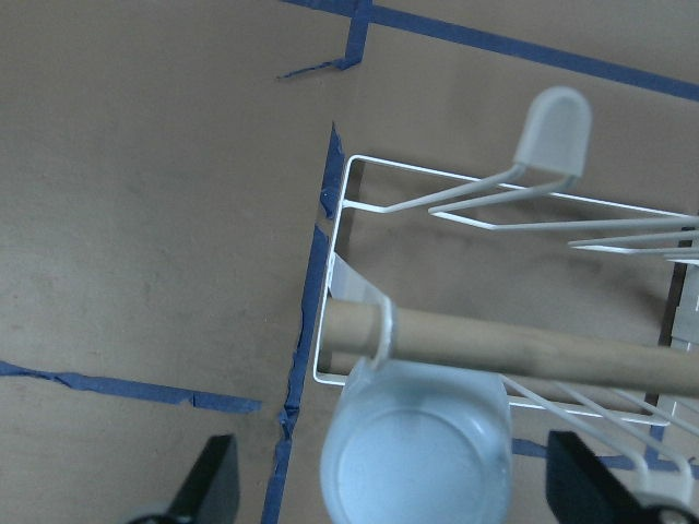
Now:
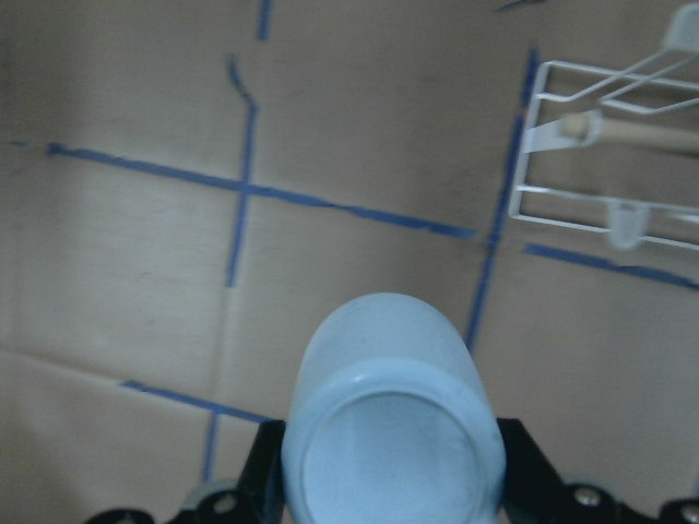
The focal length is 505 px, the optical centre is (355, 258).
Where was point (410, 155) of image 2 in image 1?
[155, 289]
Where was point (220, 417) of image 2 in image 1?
out of view
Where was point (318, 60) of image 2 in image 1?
out of view
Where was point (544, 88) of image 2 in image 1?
[351, 192]
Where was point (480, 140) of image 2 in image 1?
[263, 266]
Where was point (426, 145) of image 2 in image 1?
[181, 274]
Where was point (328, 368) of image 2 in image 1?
out of view
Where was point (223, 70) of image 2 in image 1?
out of view
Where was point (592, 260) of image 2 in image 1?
hidden
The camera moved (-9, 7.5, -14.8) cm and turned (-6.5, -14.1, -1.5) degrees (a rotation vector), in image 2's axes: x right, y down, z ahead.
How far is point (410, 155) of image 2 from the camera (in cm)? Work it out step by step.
Same point in image 1: (155, 289)
Lens distortion: small
With the camera's turn undone = (155, 289) rotated by (6.5, 14.1, 1.5) degrees = (289, 228)
Shift in x = 289 − 410 = -121 px
Pixels from centre = 289 − 355 = -66 px
Depth = (focal length × move right − pixels from centre × move ahead) / shift = (505 × (-9) − (-66) × (-14.8)) / (-121) = (-4545 − 976.8) / (-121) = -5521.8 / (-121) = 45.6 cm
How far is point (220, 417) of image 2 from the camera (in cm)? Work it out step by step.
Same point in image 1: out of view, so can't triangulate
Estimated depth ≈ 54.1 cm
